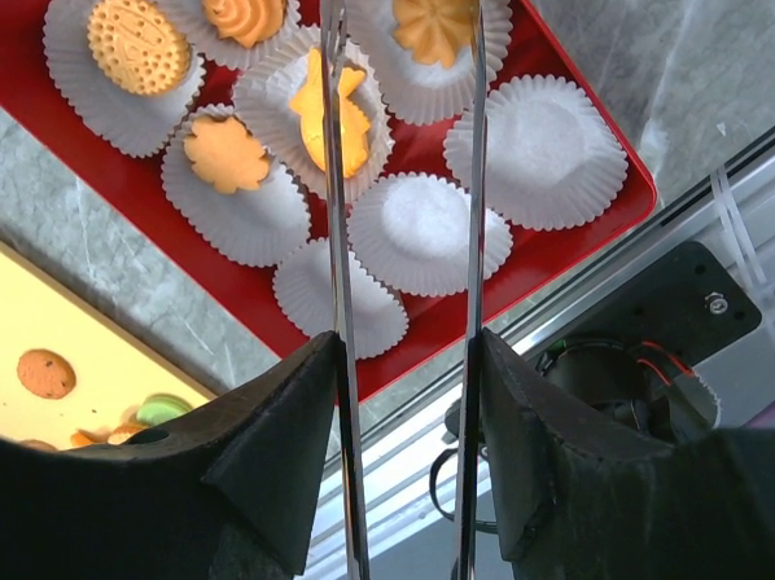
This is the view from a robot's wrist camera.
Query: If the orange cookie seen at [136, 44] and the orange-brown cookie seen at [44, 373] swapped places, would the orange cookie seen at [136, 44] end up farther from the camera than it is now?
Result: yes
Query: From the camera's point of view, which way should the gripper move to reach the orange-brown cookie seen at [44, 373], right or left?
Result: left
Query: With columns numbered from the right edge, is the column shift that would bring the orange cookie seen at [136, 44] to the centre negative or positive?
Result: negative
